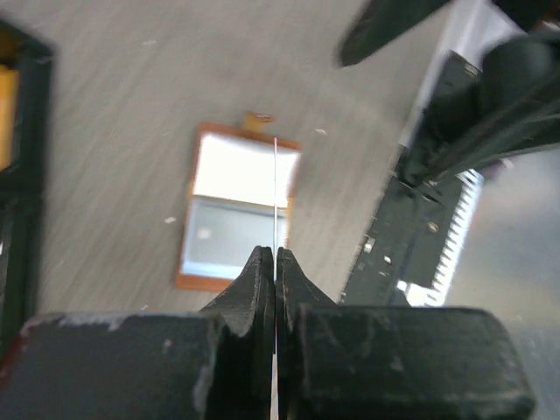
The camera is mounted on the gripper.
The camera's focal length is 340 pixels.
Operator: Now find how far the spot at 520,180 is from the spot at 311,276. Measure in centimetres.
Robot: 34.4
Operator: Which object lies further away from the lens, the spot at 220,240 or the spot at 520,180?
Robot: spot at 520,180
Operator: Is the spot at 134,254 or is the spot at 397,192 the farther one from the camera?
Robot: spot at 397,192
Operator: Distance between the spot at 397,192 and the spot at 134,254 please
Measure in centimetres.
Robot: 29.2
Operator: Which is the closer of the two, the spot at 311,276 or the spot at 241,290?
Robot: spot at 241,290
Operator: What's the 3D distance the spot at 241,290 to the spot at 220,240? Measure in centimetres.
Robot: 23.2
Operator: Tell me the distance from the camera to the spot at 220,255. Measure in centimetres.
Robot: 31.9
